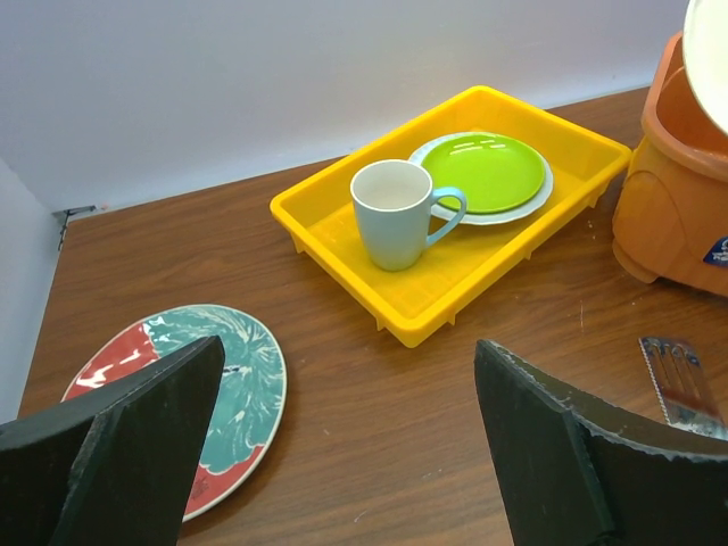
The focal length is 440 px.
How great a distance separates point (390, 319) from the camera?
0.40 meters

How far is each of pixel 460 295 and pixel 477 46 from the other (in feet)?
1.37

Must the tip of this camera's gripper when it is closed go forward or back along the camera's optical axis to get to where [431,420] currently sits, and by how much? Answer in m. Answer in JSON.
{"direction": "forward", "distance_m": 0.251}

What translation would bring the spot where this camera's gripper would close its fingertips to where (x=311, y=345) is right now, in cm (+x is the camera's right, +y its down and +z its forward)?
(-5.4, 4.6, 31.1)

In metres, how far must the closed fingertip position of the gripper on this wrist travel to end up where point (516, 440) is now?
0.06

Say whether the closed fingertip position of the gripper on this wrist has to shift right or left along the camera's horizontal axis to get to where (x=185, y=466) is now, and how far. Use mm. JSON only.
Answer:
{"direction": "left", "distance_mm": 42}

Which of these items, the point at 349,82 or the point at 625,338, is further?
the point at 349,82

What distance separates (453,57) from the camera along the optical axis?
2.085 ft

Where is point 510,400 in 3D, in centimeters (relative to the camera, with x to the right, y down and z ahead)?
(3.5, 3.1, 11.2)

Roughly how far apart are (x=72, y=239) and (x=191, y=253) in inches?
7.23

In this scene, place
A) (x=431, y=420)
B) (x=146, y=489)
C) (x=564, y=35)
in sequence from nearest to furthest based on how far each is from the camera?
(x=146, y=489)
(x=431, y=420)
(x=564, y=35)

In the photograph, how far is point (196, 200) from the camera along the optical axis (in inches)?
24.54

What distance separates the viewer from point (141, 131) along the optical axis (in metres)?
0.60

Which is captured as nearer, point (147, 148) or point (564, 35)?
point (147, 148)

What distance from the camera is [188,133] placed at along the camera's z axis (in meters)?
0.61

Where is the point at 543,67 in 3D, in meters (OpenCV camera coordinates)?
(0.268, -0.326, 0.685)

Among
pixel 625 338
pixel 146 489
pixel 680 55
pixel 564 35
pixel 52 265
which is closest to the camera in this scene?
pixel 146 489

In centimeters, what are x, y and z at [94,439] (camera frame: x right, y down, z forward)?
(-5.0, 2.9, 7.9)

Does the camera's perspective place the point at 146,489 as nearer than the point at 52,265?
Yes

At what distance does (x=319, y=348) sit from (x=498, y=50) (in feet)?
1.67

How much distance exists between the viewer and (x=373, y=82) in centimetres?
63.2

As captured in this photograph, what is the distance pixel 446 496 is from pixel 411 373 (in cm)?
11.3

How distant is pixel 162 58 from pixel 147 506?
0.58m

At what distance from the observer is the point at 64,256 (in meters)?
0.57

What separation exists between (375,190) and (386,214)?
5.5 cm

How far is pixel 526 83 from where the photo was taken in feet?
2.29

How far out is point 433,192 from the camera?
446 millimetres
